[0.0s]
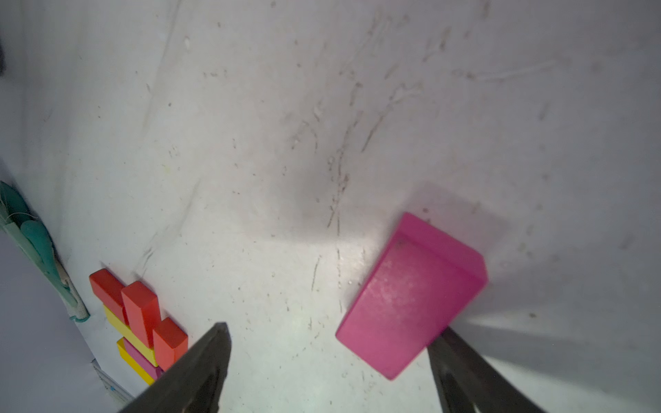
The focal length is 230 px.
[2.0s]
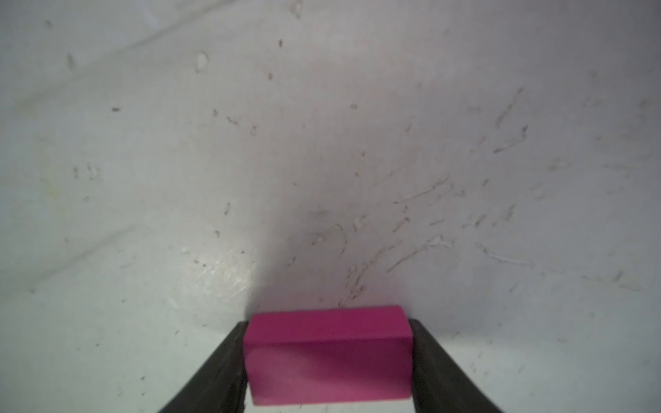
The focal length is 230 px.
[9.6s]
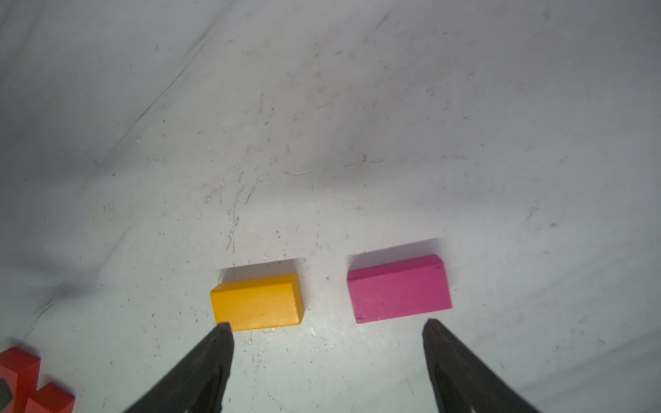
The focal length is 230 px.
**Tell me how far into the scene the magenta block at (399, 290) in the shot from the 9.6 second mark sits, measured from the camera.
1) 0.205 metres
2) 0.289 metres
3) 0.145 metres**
3)

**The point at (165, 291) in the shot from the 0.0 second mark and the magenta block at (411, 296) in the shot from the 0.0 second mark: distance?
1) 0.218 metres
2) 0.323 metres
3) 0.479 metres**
1)

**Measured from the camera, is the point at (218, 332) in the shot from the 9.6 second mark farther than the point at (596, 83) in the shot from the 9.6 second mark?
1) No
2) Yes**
1)

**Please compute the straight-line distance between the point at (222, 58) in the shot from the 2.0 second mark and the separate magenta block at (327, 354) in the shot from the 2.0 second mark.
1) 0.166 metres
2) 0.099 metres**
2)

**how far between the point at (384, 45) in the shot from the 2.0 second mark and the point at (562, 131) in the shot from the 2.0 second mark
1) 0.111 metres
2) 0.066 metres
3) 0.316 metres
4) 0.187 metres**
2)

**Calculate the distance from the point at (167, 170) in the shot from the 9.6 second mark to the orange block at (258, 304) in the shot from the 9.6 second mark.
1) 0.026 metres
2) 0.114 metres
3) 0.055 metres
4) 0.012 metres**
2)

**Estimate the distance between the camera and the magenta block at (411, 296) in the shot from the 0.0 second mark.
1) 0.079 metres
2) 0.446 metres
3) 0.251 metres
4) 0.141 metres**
1)

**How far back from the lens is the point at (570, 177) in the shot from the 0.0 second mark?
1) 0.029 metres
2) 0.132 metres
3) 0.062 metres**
3)

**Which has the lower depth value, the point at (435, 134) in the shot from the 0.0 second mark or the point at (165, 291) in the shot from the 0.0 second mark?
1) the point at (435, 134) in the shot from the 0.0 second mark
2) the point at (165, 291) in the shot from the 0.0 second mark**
1)

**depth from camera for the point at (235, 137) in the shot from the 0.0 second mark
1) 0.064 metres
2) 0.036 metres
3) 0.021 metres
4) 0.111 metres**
4)

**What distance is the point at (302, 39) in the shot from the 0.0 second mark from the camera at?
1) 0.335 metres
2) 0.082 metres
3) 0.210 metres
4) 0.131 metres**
2)

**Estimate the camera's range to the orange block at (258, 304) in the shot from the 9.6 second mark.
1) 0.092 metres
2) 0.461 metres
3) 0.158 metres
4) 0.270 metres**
3)

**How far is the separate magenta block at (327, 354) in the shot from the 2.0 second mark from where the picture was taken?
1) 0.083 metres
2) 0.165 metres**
1)

